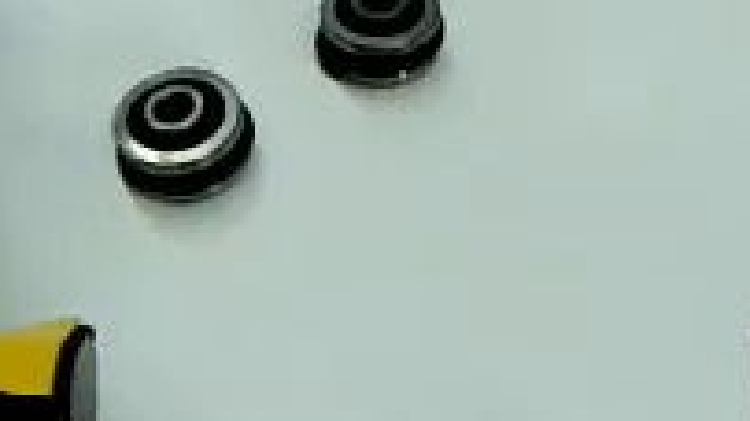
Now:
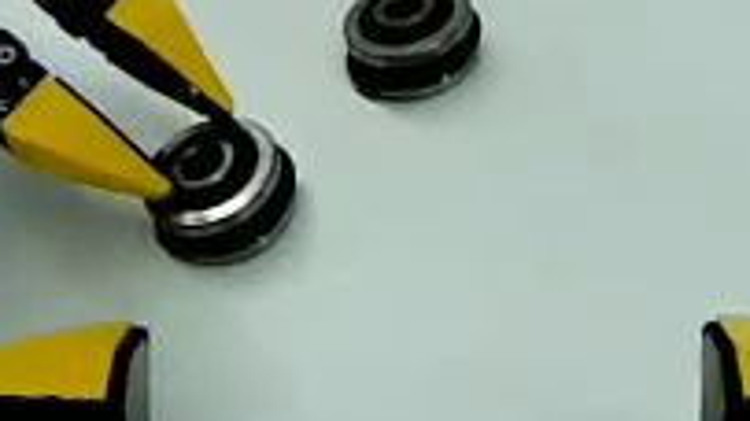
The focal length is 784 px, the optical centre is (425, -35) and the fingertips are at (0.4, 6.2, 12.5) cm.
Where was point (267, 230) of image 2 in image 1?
[222, 181]
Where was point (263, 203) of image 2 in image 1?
[222, 156]
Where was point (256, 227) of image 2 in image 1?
[213, 176]
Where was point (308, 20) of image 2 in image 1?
out of view
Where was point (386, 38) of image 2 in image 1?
[358, 26]
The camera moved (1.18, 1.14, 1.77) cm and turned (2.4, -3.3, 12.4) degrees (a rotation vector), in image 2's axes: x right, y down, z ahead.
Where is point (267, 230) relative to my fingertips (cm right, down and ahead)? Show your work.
In image 1: (222, 181)
Lens distortion: noticeable, but triangulation still works here
Corrected for the turn = (222, 181) rotated by (-2.4, 3.3, -12.4) degrees = (321, 248)
Disparity in x = 321 − 267 = 54 px
Pixels from centre = 321 − 425 = -104 px
Depth = (focal length × move right − pixels from centre × move ahead) ÷ disparity = (784 × 1.18 − (-104) × 1.77) ÷ 54 = (925.12 − (-184.08)) ÷ 54 = 1109.2 ÷ 54 = 20.5 cm
Right of the camera ≈ -4.4 cm
Down from the camera ≈ 7.4 cm
Offset = (right, down, depth) − fingertips = (-4.4, 7.4, 20.5) − (0.4, 6.2, 12.5) = (-4.8, 1.2, 8.0) cm
If I closed now, would that point be between the fingertips? no
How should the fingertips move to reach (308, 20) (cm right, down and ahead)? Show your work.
In image 1: out of view, so can't triangulate
Estimated depth ≈ 28.6 cm
Right of the camera = (x − centre x) × depth ÷ focal length = (308 − 425) × 28.6 ÷ 784 = -4.3 cm
Down from the camera = (y − centre y) × depth ÷ focal length = (20 − (-35)) × 28.6 ÷ 784 = 2.0 cm
Offset = (right, down, depth) − fingertips = (-4.3, 2.0, 28.6) − (0.4, 6.2, 12.5) = (-4.7, -4.2, 16.1) cm
If I closed now, would that point be between the fingertips? no
